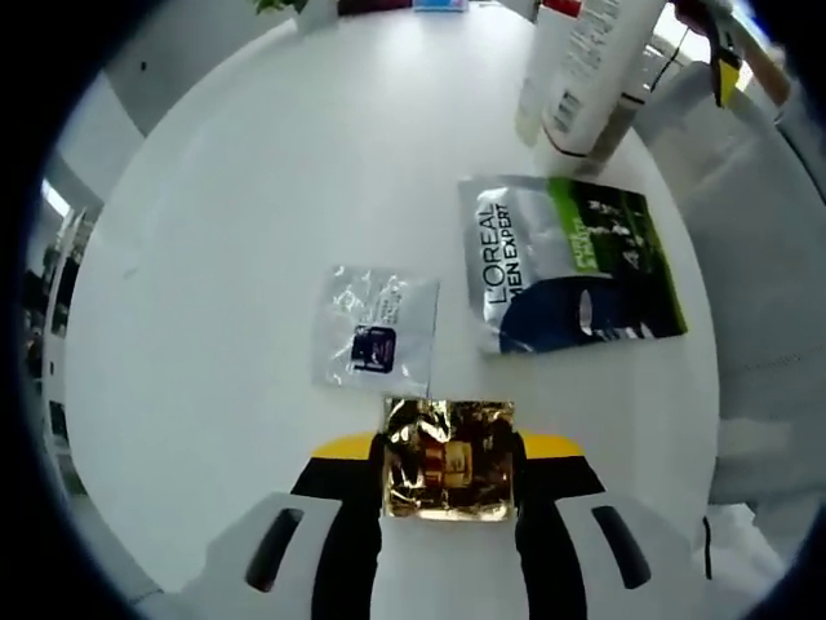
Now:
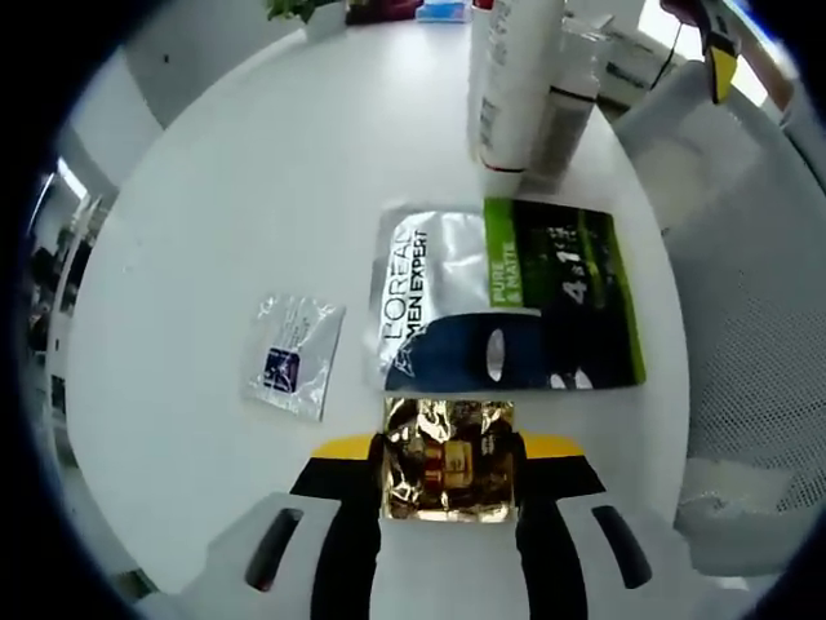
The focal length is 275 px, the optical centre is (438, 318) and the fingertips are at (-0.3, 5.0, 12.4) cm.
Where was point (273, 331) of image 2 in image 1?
[354, 308]
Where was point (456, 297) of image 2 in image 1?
[547, 263]
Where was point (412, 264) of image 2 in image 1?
[501, 234]
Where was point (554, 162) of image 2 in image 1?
[602, 149]
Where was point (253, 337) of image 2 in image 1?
[326, 317]
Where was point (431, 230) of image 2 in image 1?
[510, 204]
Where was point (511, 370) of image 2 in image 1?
[597, 325]
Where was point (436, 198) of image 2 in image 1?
[504, 175]
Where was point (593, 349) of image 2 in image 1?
[648, 307]
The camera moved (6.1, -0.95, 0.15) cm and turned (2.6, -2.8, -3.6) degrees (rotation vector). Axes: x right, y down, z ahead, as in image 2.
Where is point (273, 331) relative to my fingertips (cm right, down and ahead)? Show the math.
Match in image 1: (354, 308)
Lens distortion: too large to triangulate
Estimated depth ≈ 14.2 cm
Right of the camera ≈ -9.8 cm
Down from the camera ≈ 0.8 cm
From the fingertips = (right, down, depth) - fingertips = (-9.8, 0.8, 14.2) - (-0.3, 5.0, 12.4) = (-9.5, -4.2, 1.8) cm
Between the fingers? no
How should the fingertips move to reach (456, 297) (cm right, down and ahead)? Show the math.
Match in image 1: (547, 263)
Lens distortion: too large to triangulate
Estimated depth ≈ 14.2 cm
Right of the camera = (x - centre x) * depth / focal length = (456 - 438) * 14.2 / 275 = 0.9 cm
Down from the camera = (y - centre y) * depth / focal length = (297 - 318) * 14.2 / 275 = -1.1 cm
From the fingertips = (right, down, depth) - fingertips = (0.9, -1.1, 14.2) - (-0.3, 5.0, 12.4) = (1.2, -6.1, 1.8) cm
Between the fingers? no
